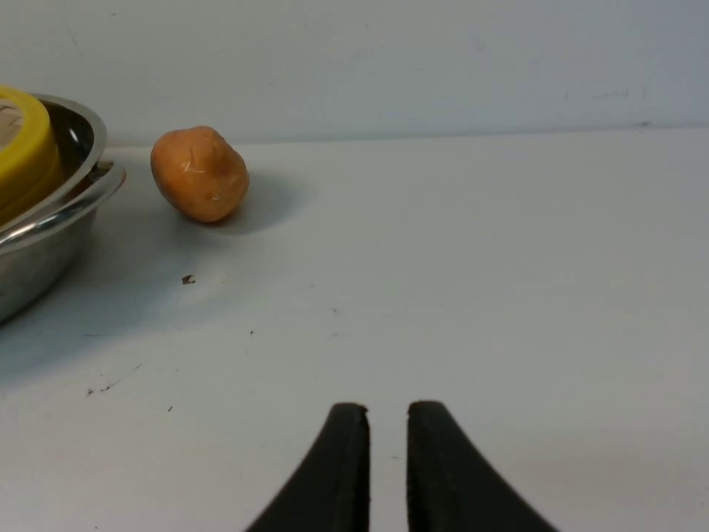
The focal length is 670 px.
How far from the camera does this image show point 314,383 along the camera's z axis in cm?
33.6

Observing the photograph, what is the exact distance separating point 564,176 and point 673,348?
19.1 cm

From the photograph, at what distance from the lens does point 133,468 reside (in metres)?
0.30

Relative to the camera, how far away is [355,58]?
546 mm

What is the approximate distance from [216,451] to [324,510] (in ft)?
0.78

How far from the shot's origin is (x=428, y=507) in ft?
0.30

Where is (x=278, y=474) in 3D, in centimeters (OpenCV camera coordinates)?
(-3.3, 9.1, 29.0)

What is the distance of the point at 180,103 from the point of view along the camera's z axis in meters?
0.58

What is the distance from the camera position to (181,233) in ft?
1.55

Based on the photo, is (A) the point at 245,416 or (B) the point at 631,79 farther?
(B) the point at 631,79

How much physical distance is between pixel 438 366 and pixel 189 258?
7.61 inches

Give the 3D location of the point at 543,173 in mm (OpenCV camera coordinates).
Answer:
(141, -69, 500)

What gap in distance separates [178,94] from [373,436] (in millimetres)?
389

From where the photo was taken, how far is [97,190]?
1.222 ft

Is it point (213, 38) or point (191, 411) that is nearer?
point (191, 411)

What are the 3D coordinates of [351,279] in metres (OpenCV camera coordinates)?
(-0.002, 0.008, 0.408)

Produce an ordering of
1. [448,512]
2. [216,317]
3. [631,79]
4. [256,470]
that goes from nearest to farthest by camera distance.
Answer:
[448,512], [256,470], [216,317], [631,79]

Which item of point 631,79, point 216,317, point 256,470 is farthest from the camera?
point 631,79

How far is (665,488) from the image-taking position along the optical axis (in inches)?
10.55

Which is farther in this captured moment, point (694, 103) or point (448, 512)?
point (694, 103)

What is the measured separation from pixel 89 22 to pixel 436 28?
0.914 feet

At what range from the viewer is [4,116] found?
420 mm

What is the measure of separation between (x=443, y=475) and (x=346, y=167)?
1.521 feet
